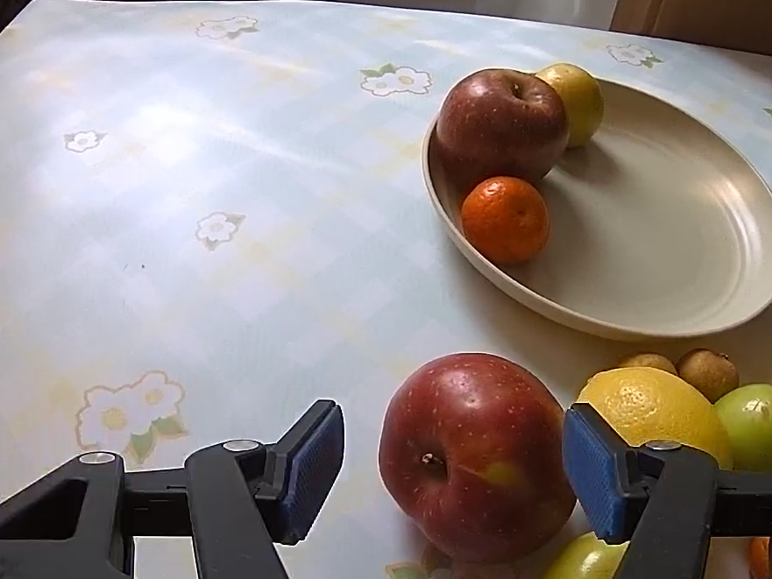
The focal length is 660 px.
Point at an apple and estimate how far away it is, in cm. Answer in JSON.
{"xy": [469, 441], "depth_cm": 18.0}
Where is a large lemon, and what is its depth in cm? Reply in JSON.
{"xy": [648, 405], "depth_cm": 20.2}
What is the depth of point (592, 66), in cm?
45.6
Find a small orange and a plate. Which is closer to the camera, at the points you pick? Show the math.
Small orange: at (503, 215), depth ≈ 28.0 cm
Plate: at (669, 235), depth ≈ 33.4 cm
Comparison: 28.0 < 33.4
Closer to the camera: small orange
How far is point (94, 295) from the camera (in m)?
0.256
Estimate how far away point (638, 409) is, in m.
0.202
